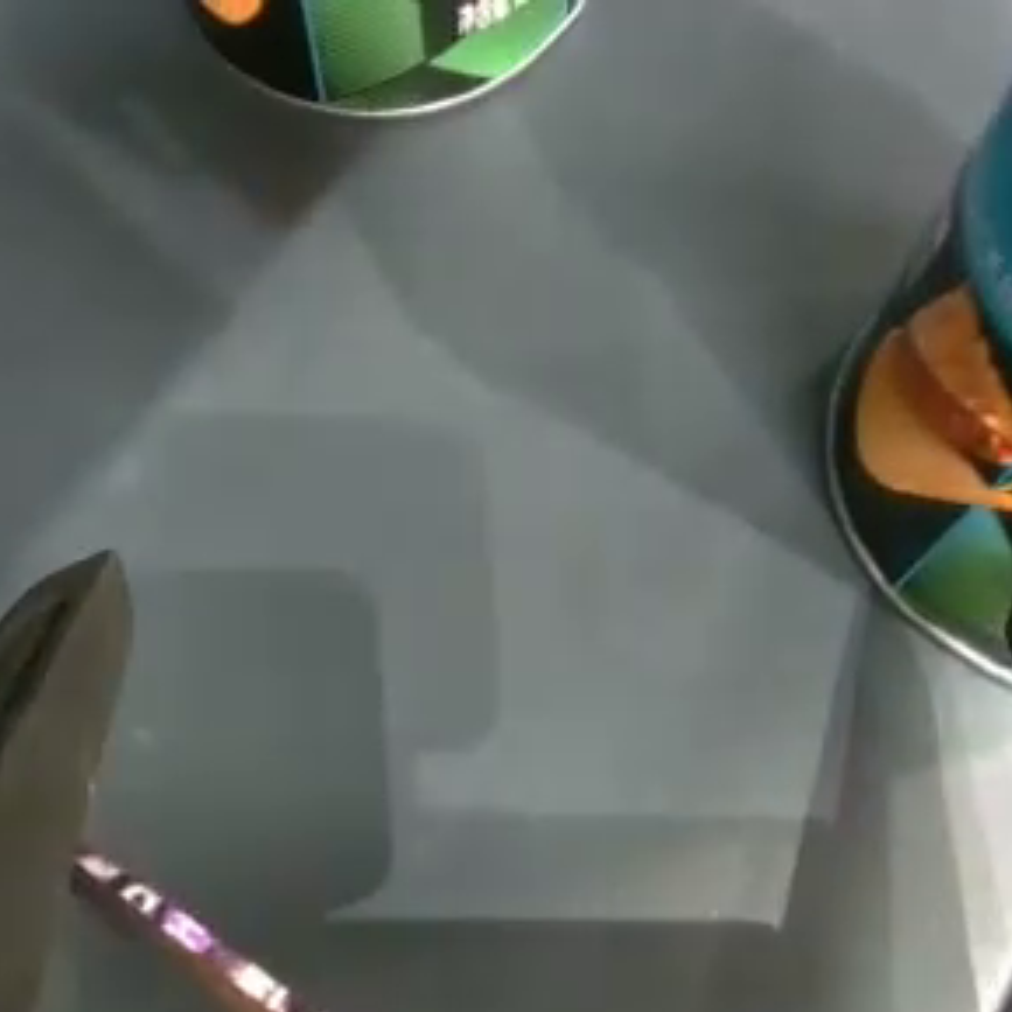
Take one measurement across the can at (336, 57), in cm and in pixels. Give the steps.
Actual size ≈ 4.9 cm
Edges: (225, 57), (537, 57)
Size in pixels = 537 − 225 = 312 px
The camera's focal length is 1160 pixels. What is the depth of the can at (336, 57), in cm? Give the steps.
Depth = focal length × actual size / size in pixels = 1160 × 4.9 / 312 = 18.2 cm
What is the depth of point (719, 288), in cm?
17.2
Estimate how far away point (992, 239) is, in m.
0.115
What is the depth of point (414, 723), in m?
0.154
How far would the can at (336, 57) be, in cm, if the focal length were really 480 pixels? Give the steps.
Depth = focal length × actual size / size in pixels = 480 × 4.9 / 312 = 7.5 cm
